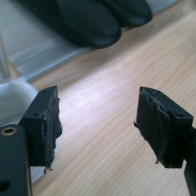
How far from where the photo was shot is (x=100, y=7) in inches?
11.19

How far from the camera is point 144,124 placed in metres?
0.100

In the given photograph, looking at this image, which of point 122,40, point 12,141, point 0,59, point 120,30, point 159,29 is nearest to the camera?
point 12,141

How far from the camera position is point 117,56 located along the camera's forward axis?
0.297 meters

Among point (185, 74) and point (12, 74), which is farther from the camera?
point (185, 74)

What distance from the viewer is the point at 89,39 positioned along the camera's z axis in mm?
247

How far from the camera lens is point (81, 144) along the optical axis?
0.211 metres

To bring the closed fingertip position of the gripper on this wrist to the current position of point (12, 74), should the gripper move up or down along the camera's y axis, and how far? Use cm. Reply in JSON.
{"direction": "up", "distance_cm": 3.6}

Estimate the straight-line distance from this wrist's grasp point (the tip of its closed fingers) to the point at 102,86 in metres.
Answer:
0.148

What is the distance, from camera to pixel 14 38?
0.243 metres

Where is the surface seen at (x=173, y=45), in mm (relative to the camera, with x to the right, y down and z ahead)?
(146, -103, 360)

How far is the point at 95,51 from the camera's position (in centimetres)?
28.8

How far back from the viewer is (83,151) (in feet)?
0.681

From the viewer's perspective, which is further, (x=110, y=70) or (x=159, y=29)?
(x=159, y=29)

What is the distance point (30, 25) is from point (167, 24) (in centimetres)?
28.4

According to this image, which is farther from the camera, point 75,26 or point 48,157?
point 75,26

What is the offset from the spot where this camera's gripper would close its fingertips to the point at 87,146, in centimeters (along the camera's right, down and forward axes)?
(-1.2, 5.2, 9.9)

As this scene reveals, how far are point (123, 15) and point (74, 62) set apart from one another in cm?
11.8

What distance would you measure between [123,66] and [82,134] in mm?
136

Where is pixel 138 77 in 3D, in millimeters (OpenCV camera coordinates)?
(64, -33, 291)

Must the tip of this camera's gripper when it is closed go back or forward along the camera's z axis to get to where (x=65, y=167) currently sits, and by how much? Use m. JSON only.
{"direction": "forward", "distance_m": 0.080}

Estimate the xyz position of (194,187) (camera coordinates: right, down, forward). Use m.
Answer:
(0.035, 0.033, 0.069)

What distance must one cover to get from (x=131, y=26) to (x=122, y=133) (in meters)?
0.183

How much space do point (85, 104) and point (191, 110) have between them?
0.173 metres

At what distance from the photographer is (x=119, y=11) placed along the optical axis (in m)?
0.297

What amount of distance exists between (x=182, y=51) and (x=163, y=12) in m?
0.109

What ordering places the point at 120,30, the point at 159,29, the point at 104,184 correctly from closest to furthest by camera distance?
1. the point at 104,184
2. the point at 120,30
3. the point at 159,29
